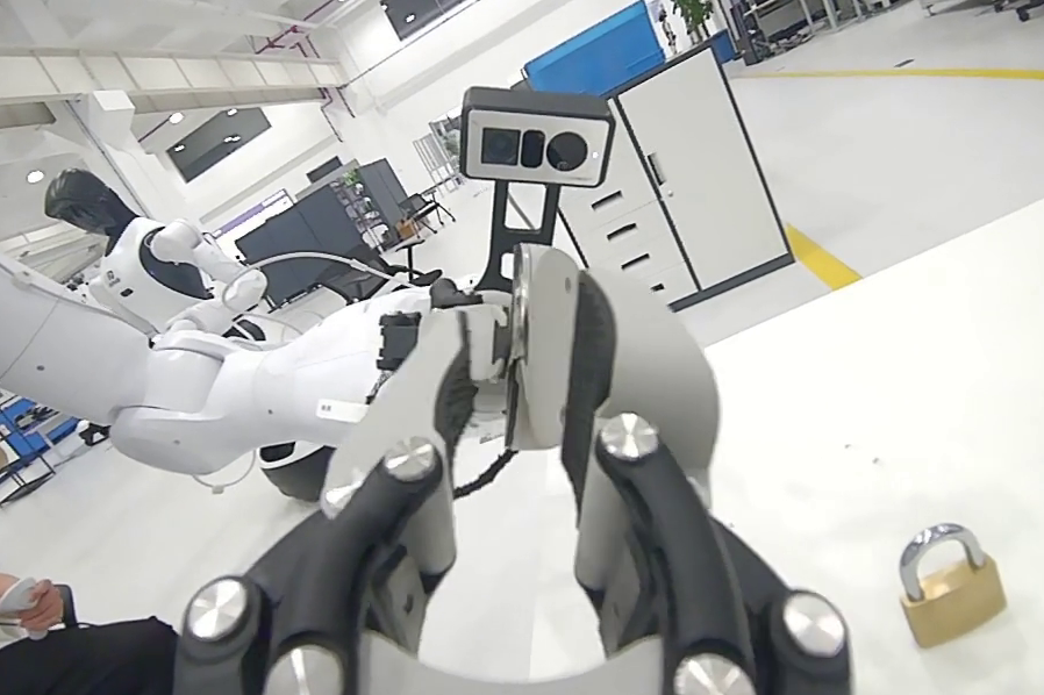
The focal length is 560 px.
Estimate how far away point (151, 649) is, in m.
1.037
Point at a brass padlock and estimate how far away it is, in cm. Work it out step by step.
Location: (952, 594)
Endpoints: (900, 604), (992, 558)
Apparent size = √((992 - 900)² + (604 - 558)²) = 103 px
Actual size ≈ 4.4 cm
Depth = focal length · actual size / apparent size = 560 · 4.4 / 103 = 23.9 cm
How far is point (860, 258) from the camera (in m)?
1.922
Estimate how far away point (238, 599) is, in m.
0.067
